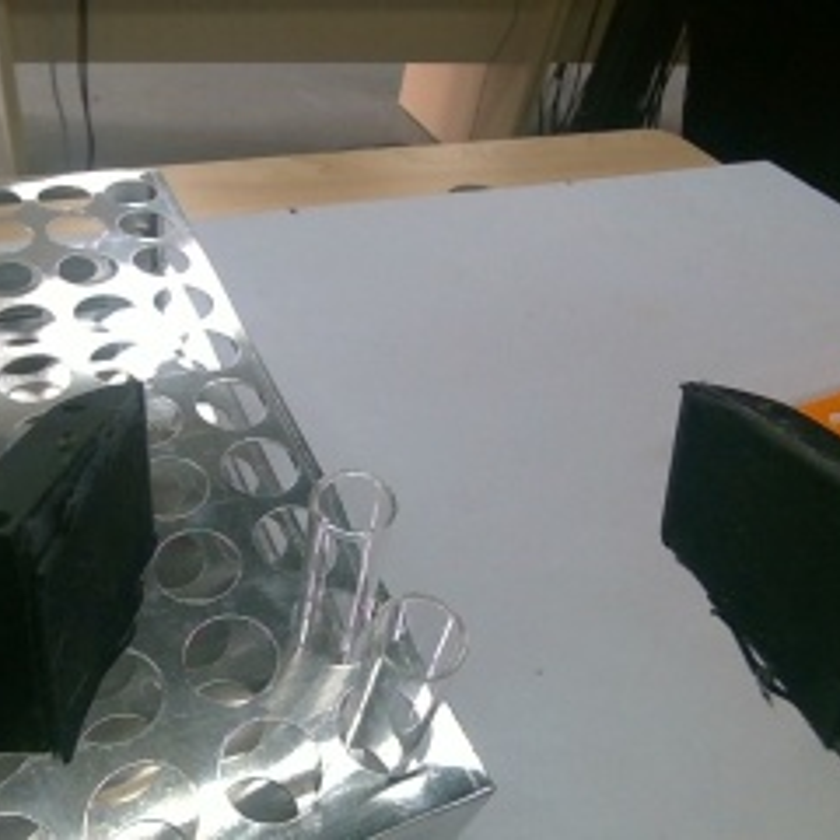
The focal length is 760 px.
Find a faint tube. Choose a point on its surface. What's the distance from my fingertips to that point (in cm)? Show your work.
Where the fingertips would meet: at (400, 433), depth: about 11.2 cm
Faint tube: at (372, 715), depth: about 14.9 cm
Forward = object depth - fingertip depth = 14.9 - 11.2 = 3.7 cm
Right of the fingertips: about -0.2 cm
Down from the fingertips: about 5.6 cm
Total distance = sqrt(forward^2 + right^2 + down^2) = sqrt(3.7^2 + (-0.2)^2 + 5.6^2) = 6.7 cm
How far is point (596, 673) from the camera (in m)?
0.245
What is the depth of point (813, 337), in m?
0.408
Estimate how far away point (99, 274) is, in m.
0.237
